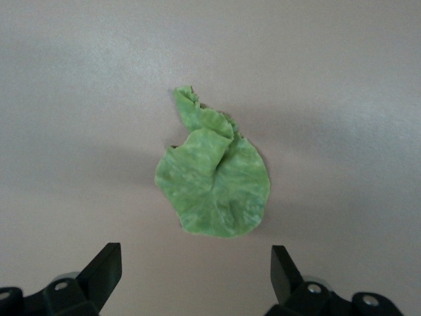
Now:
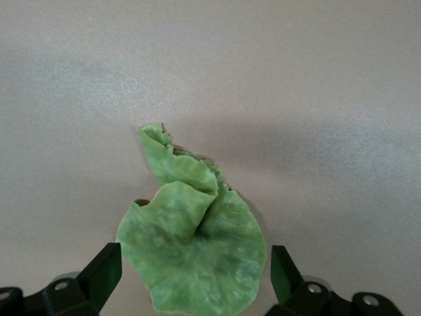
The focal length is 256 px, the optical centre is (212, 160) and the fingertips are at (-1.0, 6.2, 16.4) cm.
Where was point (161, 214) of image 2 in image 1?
[191, 153]
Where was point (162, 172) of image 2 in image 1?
[191, 123]
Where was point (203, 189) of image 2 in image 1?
[222, 135]
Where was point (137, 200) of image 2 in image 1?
[171, 145]
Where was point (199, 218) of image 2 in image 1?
[219, 157]
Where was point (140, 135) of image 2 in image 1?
[174, 95]
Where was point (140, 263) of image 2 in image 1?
[173, 194]
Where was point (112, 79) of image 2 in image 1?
[152, 51]
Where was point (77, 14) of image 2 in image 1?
out of view
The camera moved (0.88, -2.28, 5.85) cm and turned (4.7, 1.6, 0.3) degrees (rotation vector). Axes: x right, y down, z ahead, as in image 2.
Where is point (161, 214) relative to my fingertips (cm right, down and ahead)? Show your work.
Same point in image 1: (191, 153)
Lens distortion: small
With the camera's turn undone = (191, 153) rotated by (-4.7, -1.6, -0.3) degrees = (184, 174)
Shift in y = 174 - 214 = -40 px
Pixels from centre = 174 - 160 = 14 px
Depth = (focal length * move down - pixels from centre * move ahead) / shift = (256 * (-2.28) - 14 * 5.85) / (-40) = (-583.68 - 81.9) / (-40) = -665.58 / (-40) = 16.6 cm
Right of the camera = (x - centre x) * depth / focal length = (161 - 212) * 16.6 / 256 = -3.3 cm
Down from the camera = (y - centre y) * depth / focal length = (214 - 160) * 16.6 / 256 = 3.5 cm
Offset = (right, down, depth) - fingertips = (-3.3, 3.5, 16.6) - (-1.0, 6.2, 16.4) = (-2.3, -2.7, 0.2) cm
Would the fingertips close on that exact spot? no
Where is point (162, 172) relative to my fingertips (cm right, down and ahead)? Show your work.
Same point in image 1: (191, 123)
Lens distortion: small
With the camera's turn undone = (191, 123) rotated by (-4.7, -1.6, -0.3) degrees = (184, 144)
Shift in y = 144 - 172 = -28 px
Pixels from centre = 144 - 160 = -16 px
Depth = (focal length * move down - pixels from centre * move ahead) / shift = (256 * (-2.28) - (-16) * 5.85) / (-28) = (-583.68 - (-93.6)) / (-28) = -490.08 / (-28) = 17.5 cm
Right of the camera = (x - centre x) * depth / focal length = (162 - 212) * 17.5 / 256 = -3.4 cm
Down from the camera = (y - centre y) * depth / focal length = (172 - 160) * 17.5 / 256 = 0.8 cm
Offset = (right, down, depth) - fingertips = (-3.4, 0.8, 17.5) - (-1.0, 6.2, 16.4) = (-2.4, -5.4, 1.1) cm
Would the fingertips close on that exact spot? no
